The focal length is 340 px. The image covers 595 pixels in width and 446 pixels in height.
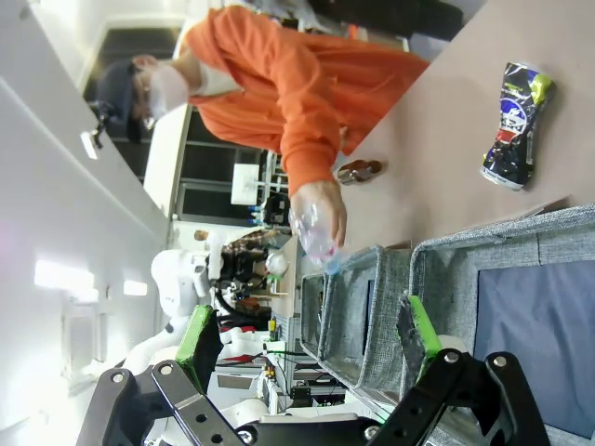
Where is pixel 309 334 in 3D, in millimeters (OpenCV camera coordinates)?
(33, 319, 992)

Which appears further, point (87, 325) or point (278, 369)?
point (87, 325)

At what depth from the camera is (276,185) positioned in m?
4.63

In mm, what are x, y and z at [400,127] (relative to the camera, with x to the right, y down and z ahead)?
(202, -201, 633)

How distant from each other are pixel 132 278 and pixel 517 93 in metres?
4.34

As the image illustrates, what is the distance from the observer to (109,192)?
3072 millimetres

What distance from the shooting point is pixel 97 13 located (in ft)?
10.99

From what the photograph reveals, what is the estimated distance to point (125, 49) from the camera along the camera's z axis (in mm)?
4128

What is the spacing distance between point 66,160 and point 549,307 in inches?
113.88

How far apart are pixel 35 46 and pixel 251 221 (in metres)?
4.34

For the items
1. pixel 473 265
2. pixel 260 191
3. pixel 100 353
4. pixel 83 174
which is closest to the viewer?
pixel 473 265

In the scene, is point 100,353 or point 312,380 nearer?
point 312,380

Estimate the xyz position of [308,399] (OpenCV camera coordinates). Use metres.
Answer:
(0.066, 1.098, 2.014)

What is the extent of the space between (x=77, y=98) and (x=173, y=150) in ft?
9.61

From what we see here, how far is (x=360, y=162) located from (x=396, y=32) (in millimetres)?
919

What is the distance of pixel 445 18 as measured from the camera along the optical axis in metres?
1.30

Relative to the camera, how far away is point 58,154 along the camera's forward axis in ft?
6.79

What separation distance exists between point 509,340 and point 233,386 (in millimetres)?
2827

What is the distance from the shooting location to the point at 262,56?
65.1cm

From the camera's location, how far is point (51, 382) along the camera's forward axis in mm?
1899

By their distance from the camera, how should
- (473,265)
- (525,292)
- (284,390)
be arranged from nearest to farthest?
1. (525,292)
2. (473,265)
3. (284,390)

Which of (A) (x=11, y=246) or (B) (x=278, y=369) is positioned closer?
(A) (x=11, y=246)

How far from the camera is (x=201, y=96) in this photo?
768 mm
